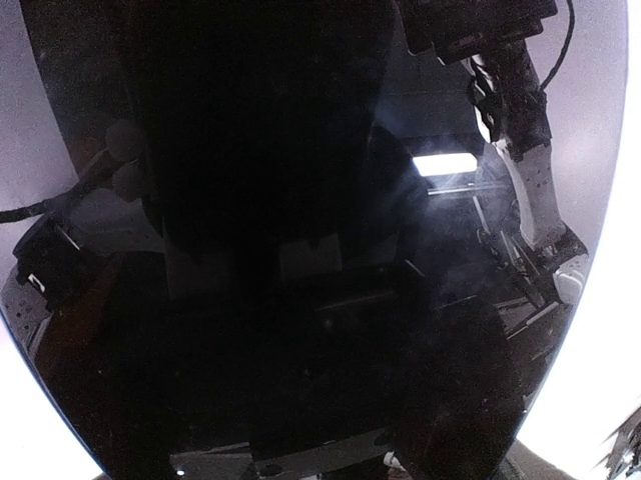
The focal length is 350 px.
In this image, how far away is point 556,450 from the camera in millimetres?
143
